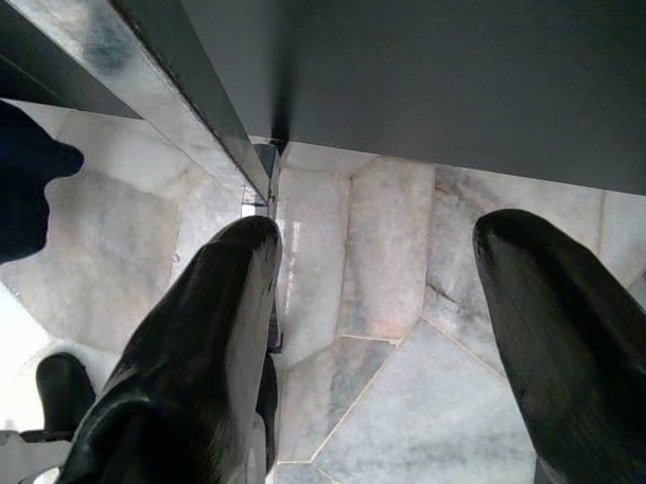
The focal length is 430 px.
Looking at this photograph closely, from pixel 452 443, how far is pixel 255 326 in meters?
0.69

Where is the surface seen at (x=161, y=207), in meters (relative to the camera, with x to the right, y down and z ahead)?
(-0.252, -0.055, 0.670)

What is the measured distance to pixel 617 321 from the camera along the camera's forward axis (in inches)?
2.39

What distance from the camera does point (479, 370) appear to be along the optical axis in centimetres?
67.0

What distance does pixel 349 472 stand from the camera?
65.3 centimetres

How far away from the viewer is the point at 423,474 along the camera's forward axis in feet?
2.15

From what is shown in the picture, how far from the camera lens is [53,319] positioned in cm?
65.6

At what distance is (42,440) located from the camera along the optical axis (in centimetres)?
51.3

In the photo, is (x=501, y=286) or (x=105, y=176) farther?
(x=105, y=176)

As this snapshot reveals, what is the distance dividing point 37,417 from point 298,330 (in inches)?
16.23

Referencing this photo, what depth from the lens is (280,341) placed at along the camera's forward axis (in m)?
0.64

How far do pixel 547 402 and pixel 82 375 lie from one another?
72.2 centimetres

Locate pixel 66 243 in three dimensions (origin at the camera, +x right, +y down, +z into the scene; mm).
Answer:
(-397, 1, 662)

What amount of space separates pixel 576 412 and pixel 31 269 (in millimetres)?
767

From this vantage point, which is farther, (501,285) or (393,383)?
(393,383)

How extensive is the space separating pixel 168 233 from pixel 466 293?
0.48 metres

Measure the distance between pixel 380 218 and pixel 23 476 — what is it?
54.7 cm

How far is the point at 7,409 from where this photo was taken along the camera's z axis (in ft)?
2.12

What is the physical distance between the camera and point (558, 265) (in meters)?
0.07

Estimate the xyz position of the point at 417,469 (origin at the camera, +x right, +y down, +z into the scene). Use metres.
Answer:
(0.145, 0.349, 0.657)

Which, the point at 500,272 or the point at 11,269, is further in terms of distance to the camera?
the point at 11,269
